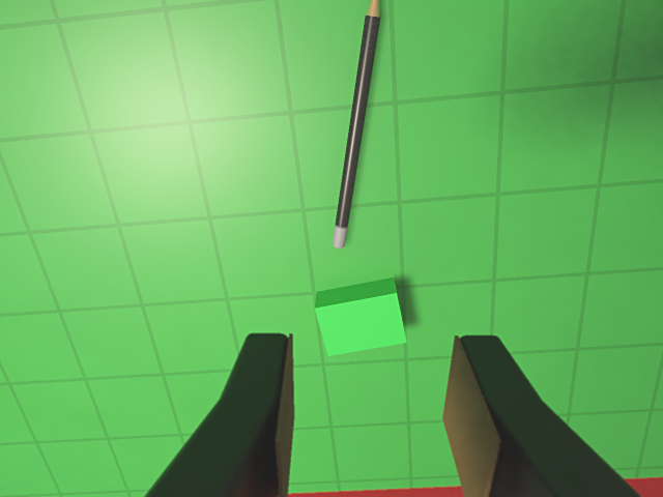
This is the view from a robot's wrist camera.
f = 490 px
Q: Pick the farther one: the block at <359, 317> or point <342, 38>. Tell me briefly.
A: It's the block at <359, 317>.
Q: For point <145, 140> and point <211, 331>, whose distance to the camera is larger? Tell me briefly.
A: Probably point <211, 331>.
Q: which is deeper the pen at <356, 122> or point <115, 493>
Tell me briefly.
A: The more distant is point <115, 493>.
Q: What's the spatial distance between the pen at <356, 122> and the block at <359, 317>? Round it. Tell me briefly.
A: The distance is about 12 cm.
